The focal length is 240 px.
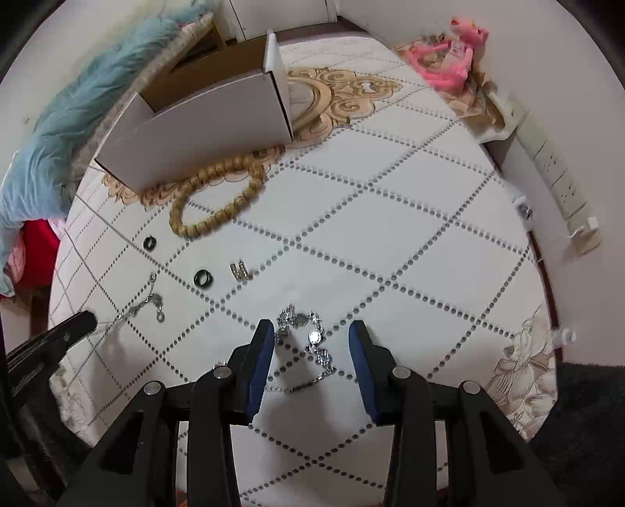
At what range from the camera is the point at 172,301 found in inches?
6.03

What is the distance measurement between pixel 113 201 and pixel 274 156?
0.704 ft

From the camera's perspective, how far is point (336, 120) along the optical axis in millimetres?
185

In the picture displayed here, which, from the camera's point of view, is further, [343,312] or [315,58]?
[315,58]

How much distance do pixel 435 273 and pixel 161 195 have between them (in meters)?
0.237

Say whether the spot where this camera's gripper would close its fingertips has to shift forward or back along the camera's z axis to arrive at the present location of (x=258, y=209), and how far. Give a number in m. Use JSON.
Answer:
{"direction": "forward", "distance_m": 0.036}

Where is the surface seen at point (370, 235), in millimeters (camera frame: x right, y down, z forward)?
(37, -18, 145)

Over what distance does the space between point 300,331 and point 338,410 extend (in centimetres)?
5.0

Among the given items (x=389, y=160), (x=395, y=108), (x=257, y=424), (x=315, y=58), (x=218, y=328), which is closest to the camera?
(x=257, y=424)

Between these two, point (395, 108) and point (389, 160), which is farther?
point (395, 108)

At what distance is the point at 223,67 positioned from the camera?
0.606 ft

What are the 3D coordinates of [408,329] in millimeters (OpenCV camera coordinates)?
(54, 36, 123)

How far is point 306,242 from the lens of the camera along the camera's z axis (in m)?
0.150

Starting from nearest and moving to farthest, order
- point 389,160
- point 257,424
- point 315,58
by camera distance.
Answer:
point 257,424 < point 389,160 < point 315,58

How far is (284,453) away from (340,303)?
9.9 cm

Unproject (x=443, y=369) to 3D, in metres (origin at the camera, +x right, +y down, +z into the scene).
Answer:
(0.075, 0.059, 0.112)

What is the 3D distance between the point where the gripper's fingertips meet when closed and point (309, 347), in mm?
10

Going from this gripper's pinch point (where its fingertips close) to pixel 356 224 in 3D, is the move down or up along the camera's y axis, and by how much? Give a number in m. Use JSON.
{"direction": "up", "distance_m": 0.062}

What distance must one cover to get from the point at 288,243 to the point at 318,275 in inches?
1.16

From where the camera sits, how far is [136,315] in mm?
155

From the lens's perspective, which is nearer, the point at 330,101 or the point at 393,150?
the point at 393,150

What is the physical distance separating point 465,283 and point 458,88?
733 mm

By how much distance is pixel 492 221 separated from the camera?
13.3 centimetres

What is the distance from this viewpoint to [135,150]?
0.149m

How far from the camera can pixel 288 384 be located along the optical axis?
124 millimetres

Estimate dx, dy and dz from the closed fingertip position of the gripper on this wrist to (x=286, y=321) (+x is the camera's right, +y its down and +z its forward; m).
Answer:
(-0.015, -0.004, 0.007)

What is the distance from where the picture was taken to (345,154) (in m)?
0.170
